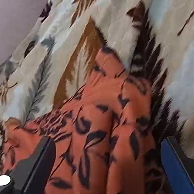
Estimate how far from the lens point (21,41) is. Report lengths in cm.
around 51.5 cm

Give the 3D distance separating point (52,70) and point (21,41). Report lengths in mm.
around 218 mm

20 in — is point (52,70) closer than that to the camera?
yes

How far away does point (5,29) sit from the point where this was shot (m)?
around 0.496 m

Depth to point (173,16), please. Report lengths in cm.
around 20.8 cm

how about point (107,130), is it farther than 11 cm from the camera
yes

